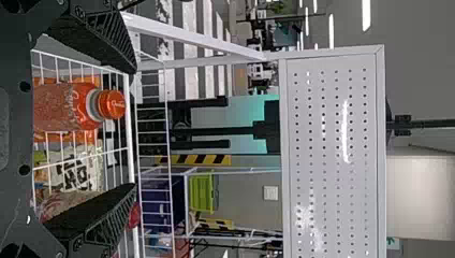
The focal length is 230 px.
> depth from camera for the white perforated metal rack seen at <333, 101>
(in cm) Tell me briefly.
That's 45 cm.
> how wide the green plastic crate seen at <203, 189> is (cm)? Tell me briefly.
Close to 22 cm.
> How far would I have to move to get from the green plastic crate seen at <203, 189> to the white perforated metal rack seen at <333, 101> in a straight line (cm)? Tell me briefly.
Estimated: 163 cm.
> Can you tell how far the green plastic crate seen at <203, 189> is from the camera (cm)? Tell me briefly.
It's 193 cm away.
